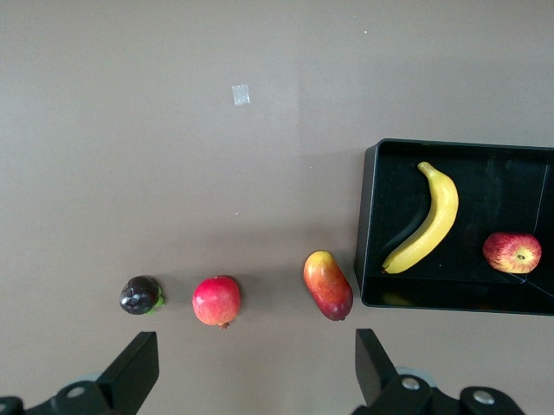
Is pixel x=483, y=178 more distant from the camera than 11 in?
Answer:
Yes.
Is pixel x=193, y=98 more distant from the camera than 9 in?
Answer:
Yes.
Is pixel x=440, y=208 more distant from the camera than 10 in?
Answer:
Yes.
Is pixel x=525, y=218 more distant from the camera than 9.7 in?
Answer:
Yes.
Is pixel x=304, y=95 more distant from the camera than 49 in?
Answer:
No.
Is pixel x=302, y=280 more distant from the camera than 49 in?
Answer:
No.
